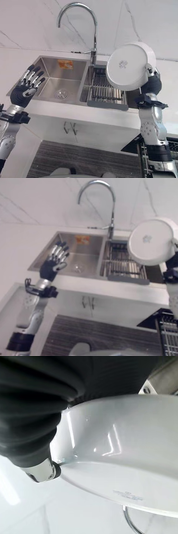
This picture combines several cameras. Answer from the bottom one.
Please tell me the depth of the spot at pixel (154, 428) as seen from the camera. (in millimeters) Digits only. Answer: 80
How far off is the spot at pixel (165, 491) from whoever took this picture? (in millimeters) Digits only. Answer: 142
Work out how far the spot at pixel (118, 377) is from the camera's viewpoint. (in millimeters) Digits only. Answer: 66
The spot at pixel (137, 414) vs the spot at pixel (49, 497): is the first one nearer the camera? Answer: Yep.
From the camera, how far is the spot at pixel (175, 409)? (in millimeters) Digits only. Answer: 71
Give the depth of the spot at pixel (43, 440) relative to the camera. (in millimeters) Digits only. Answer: 63
